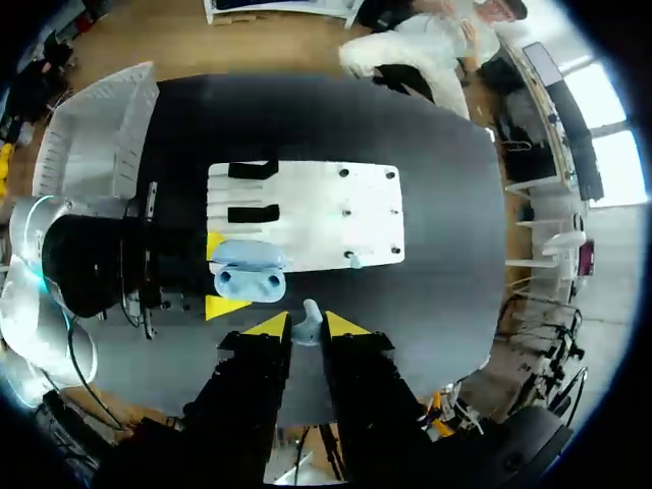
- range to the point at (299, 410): 30.1 cm
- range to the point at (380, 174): 32.4 cm
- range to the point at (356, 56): 66.9 cm
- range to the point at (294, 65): 78.8 cm
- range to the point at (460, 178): 36.8 cm
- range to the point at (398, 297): 33.4 cm
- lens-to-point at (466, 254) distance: 36.7 cm
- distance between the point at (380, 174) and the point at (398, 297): 20.6 cm
